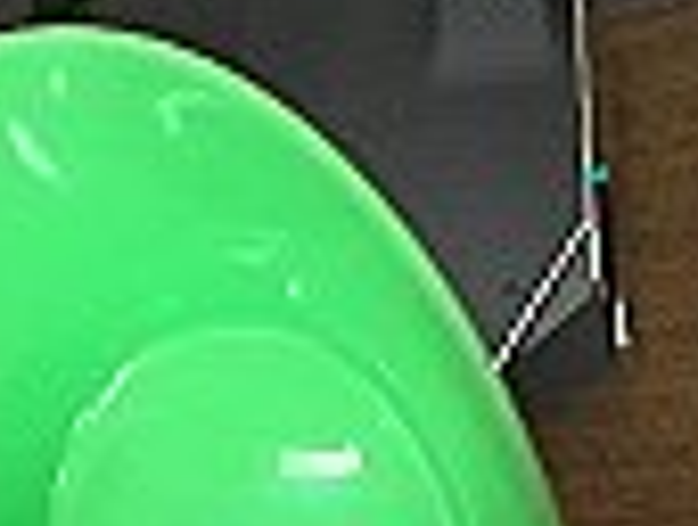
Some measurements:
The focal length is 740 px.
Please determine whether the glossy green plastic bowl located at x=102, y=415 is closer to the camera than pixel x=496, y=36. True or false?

true

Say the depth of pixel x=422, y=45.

roughly 0.473 m

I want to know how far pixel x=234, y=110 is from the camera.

roughly 0.145 m

